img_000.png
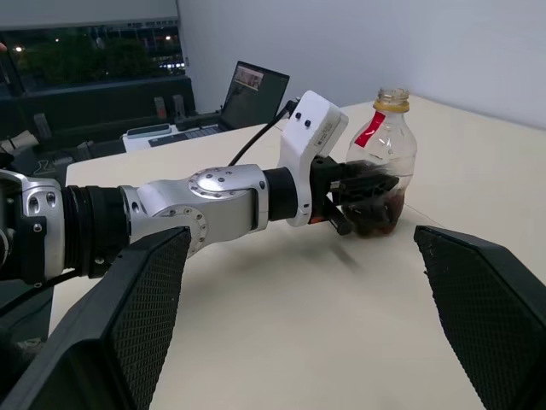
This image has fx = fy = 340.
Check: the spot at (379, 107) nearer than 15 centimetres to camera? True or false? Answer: False.
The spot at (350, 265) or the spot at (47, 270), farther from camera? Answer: The spot at (350, 265).
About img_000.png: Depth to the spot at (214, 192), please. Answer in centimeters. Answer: 26 centimetres.
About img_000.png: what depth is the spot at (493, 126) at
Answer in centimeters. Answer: 62 centimetres.
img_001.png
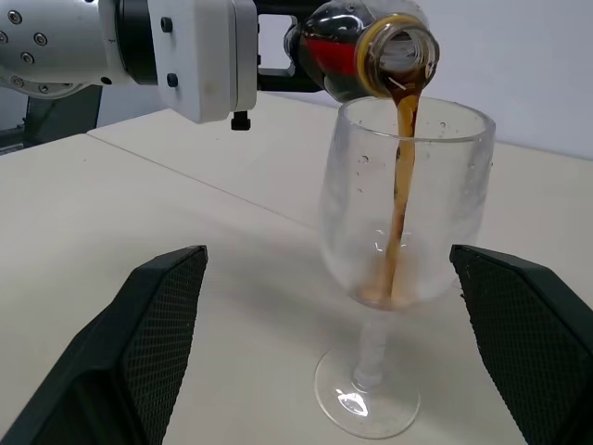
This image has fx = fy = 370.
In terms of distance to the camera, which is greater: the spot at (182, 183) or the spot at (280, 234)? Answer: The spot at (182, 183).
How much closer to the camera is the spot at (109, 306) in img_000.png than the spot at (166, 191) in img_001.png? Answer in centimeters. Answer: 40 centimetres.
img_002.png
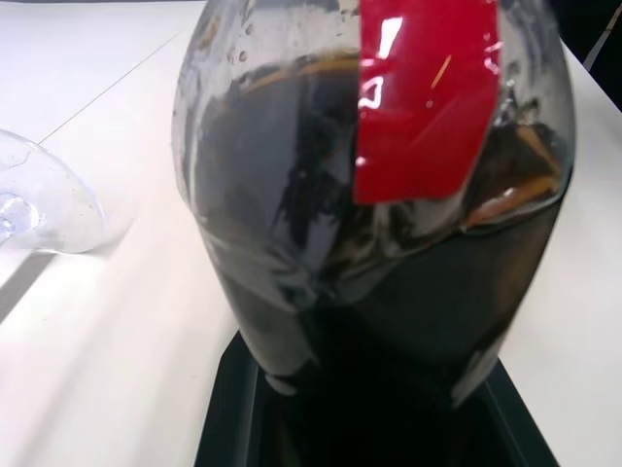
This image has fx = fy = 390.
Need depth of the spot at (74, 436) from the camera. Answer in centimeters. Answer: 13 centimetres.
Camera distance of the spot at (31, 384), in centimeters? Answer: 15 centimetres.
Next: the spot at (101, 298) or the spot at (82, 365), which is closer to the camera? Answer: The spot at (82, 365).
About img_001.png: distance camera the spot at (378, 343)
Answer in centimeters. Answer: 23 centimetres.
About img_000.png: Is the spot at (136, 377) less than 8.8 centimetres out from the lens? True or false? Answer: True.
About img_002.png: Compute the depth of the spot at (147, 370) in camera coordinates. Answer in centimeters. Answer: 15 centimetres.
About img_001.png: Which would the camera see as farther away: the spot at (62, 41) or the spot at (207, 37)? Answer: The spot at (62, 41).
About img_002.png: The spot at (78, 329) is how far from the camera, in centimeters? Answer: 16 centimetres.
